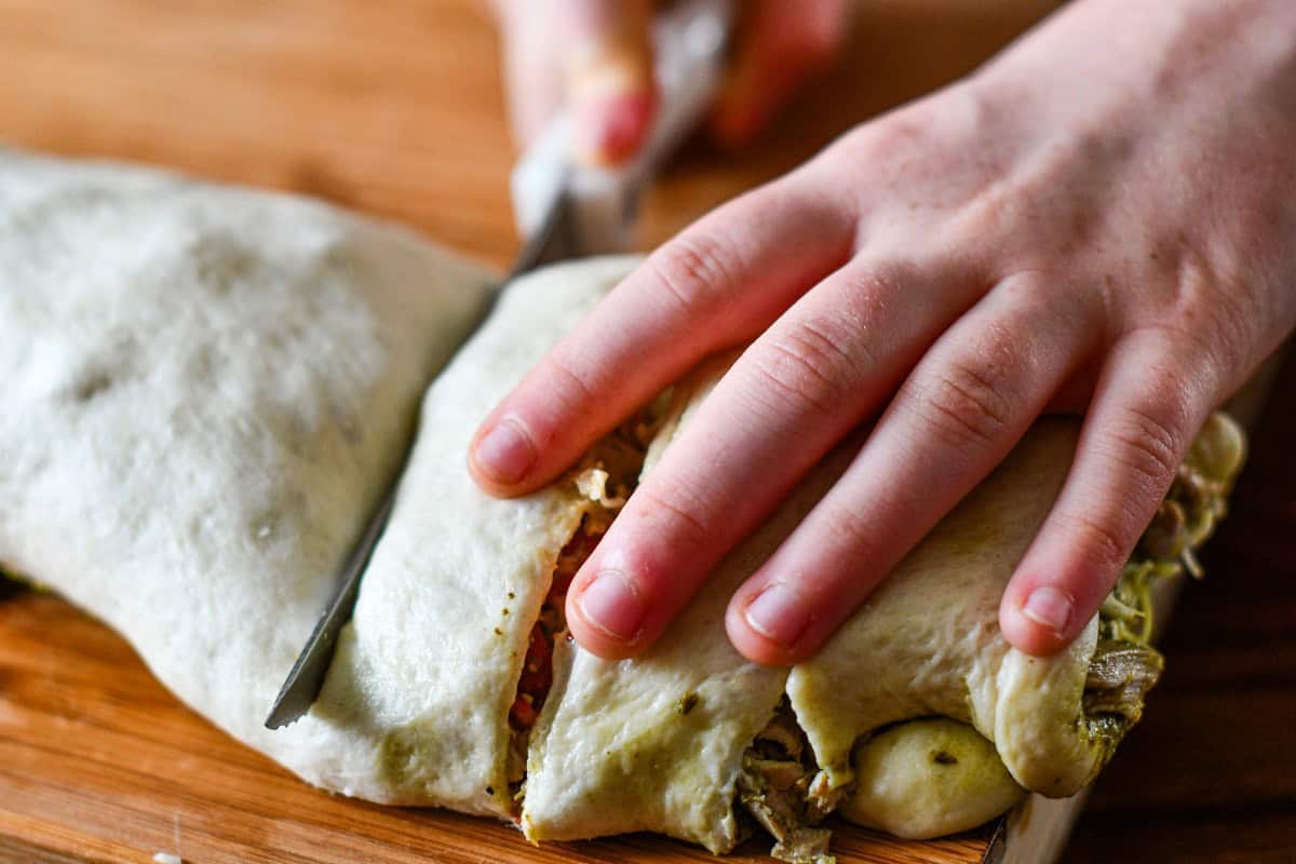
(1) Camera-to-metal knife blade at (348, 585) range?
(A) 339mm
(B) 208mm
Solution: A
